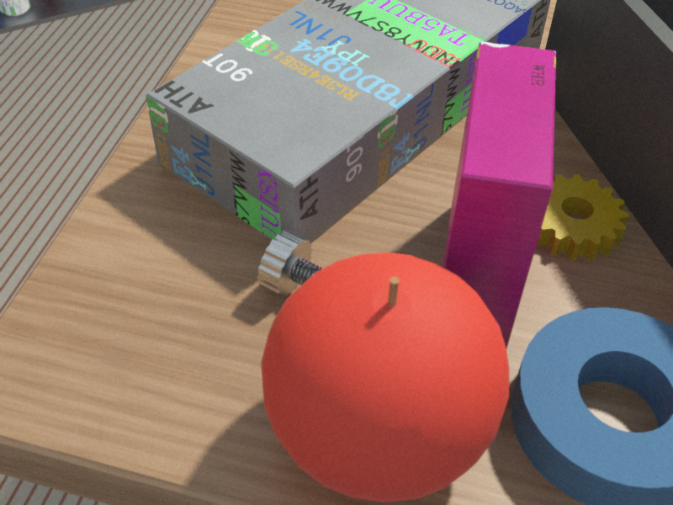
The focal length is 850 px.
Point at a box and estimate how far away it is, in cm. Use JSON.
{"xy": [503, 175], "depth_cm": 25.7}
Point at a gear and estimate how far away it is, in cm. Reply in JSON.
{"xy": [585, 231], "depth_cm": 34.5}
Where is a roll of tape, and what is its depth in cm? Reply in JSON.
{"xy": [573, 431], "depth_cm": 27.3}
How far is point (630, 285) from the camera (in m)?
0.339
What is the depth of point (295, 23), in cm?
39.0
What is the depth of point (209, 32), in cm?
45.2
